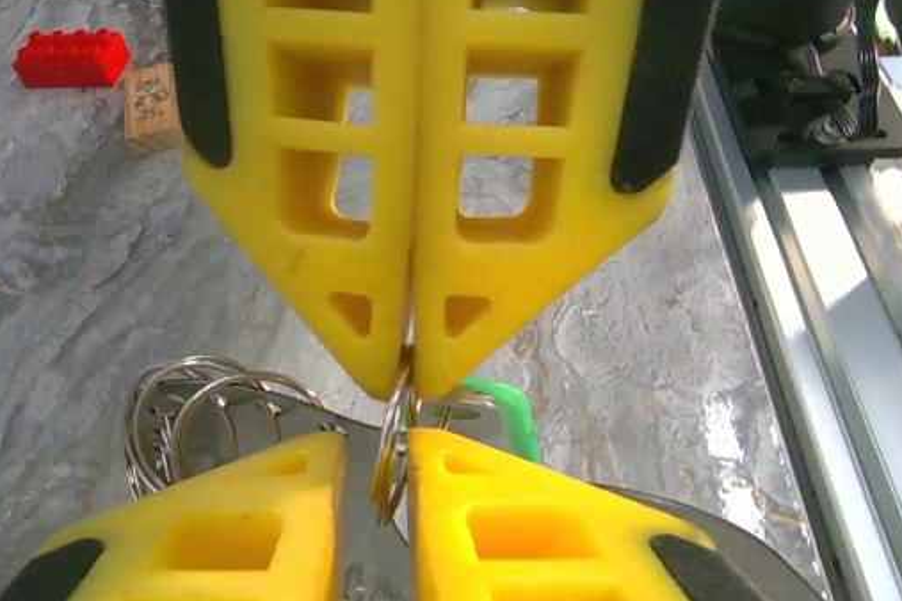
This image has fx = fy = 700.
Please report the left/right offset of the red block from the gripper. Give it in centimetres. Answer in JSON. Count right as positive.
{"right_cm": -19.0}

What's the along-axis gap between the gripper tips and the red block, in centimetres? Answer in JSON.
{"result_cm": 35.4}

